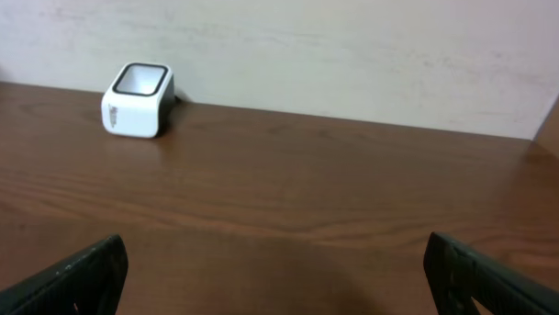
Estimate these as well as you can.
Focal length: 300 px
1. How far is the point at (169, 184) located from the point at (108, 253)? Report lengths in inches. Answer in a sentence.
Measured point to point, the point at (169, 184) and the point at (108, 253) are 11.9 inches apart.
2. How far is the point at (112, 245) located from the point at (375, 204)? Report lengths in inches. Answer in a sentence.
Measured point to point, the point at (112, 245) and the point at (375, 204) are 13.5 inches apart.
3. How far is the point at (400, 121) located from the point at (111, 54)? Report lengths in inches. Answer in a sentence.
Measured point to point, the point at (400, 121) and the point at (111, 54) are 22.6 inches apart.
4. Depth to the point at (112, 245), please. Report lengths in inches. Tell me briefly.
The depth of the point at (112, 245) is 3.4 inches.
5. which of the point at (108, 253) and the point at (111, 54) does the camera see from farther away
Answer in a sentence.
Of the pair the point at (108, 253) and the point at (111, 54), the one farther out is the point at (111, 54).
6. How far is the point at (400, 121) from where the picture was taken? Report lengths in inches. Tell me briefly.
The point at (400, 121) sits 23.7 inches from the camera.
